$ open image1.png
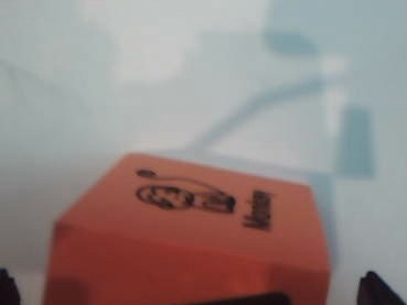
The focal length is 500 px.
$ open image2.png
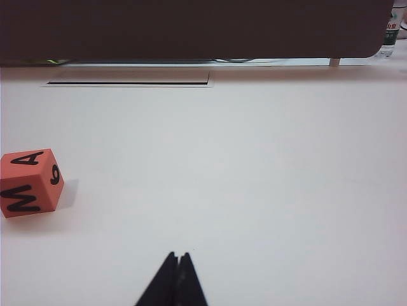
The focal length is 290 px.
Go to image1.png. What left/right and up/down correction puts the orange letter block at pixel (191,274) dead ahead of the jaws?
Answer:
0.002 m right, 0.013 m up
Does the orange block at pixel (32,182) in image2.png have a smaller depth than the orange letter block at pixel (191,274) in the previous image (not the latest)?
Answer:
No
